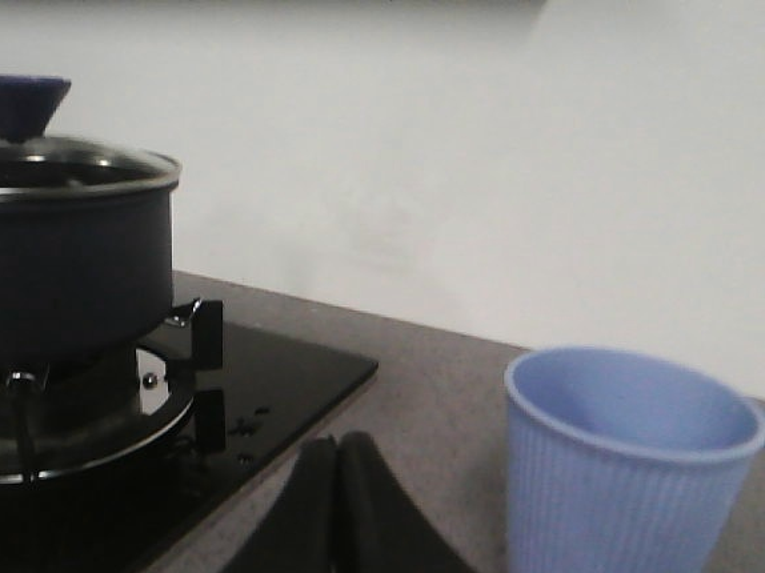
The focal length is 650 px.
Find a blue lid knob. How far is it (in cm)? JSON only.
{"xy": [13, 107], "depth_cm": 33.5}
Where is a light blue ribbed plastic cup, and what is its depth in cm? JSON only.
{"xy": [633, 449], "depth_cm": 19.0}
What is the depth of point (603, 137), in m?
0.47
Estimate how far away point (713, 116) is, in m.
0.43
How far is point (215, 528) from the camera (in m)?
0.31
